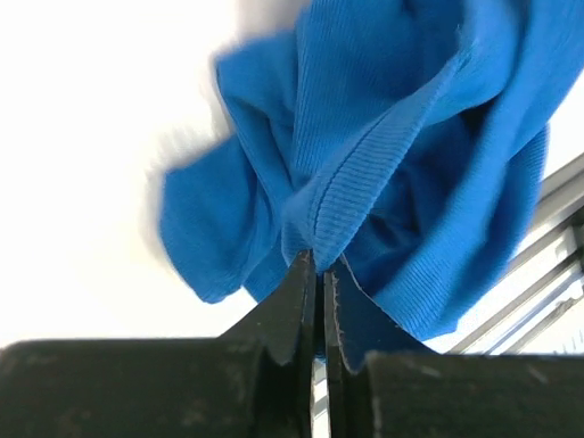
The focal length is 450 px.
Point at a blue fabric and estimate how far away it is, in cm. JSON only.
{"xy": [386, 147], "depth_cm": 13.9}
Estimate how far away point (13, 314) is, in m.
0.177
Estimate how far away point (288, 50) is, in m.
0.184
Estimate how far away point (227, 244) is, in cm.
19.1
